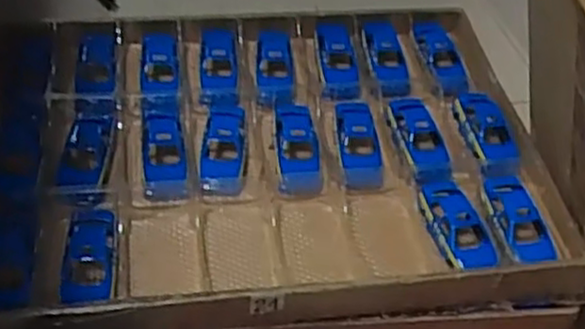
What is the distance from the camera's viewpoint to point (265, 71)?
3.255ft

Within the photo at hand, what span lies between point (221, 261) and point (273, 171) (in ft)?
0.479

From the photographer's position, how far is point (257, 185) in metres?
0.847

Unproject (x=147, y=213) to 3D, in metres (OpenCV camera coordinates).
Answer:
(-0.159, 0.054, 0.811)

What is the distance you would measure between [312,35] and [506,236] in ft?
1.311

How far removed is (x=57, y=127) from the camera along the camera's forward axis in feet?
2.798

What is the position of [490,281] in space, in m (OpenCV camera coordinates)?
(0.203, 0.120, 0.755)

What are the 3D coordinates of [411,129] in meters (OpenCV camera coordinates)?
(0.150, -0.044, 0.933)

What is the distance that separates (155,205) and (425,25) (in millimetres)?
492

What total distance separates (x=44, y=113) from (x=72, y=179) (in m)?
0.115

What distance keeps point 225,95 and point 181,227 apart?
8.00 inches

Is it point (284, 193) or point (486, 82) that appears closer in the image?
point (284, 193)

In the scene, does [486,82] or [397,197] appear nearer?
[397,197]

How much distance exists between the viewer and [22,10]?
5.383 feet

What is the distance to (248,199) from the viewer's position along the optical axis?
84.7 centimetres

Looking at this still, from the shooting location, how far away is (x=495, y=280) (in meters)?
0.754

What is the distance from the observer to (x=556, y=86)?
80.2 cm

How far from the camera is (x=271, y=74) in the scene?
99.4cm

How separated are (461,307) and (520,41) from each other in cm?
101.9

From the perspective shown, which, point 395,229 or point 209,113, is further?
point 209,113

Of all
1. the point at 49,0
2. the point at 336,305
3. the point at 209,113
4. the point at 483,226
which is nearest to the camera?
the point at 336,305

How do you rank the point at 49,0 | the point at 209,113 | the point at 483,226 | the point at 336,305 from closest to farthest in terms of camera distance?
the point at 336,305, the point at 483,226, the point at 209,113, the point at 49,0

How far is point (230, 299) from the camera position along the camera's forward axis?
27.77 inches
